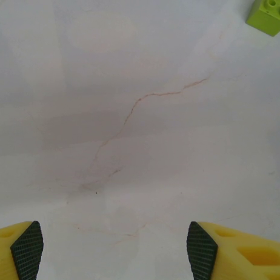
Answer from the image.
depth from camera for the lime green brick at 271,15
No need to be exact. 219 mm
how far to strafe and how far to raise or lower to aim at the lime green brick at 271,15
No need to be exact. 146 mm right and 86 mm up
